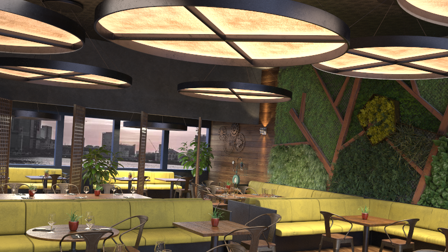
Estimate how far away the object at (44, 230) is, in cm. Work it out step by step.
Edge pixels: (32, 229), (53, 230)
Physical size ≈ 24.9 cm
Size in the image = sqrt((53 - 32)^2 + (230 - 229)^2) = 21 px
Focal length ≈ 480 px
Distance from the camera = focal length * physical size / size in the image = 480 * 24.9 / 21 = 569.1 cm
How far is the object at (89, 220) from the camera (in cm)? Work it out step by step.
Edge pixels: (89, 211), (89, 229)
Physical size ≈ 21.7 cm
Size in the image = 229 - 211 = 18 px
Distance from the camera = focal length * physical size / size in the image = 480 * 21.7 / 18 = 578.7 cm
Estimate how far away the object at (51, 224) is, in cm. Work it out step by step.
Edge pixels: (51, 213), (51, 233)
Physical size ≈ 21.7 cm
Size in the image = 233 - 213 = 20 px
Distance from the camera = focal length * physical size / size in the image = 480 * 21.7 / 20 = 520.8 cm
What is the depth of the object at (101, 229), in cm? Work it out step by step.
Edge pixels: (90, 229), (112, 229)
Physical size ≈ 26.4 cm
Size in the image = 112 - 90 = 22 px
Distance from the camera = focal length * physical size / size in the image = 480 * 26.4 / 22 = 576.0 cm
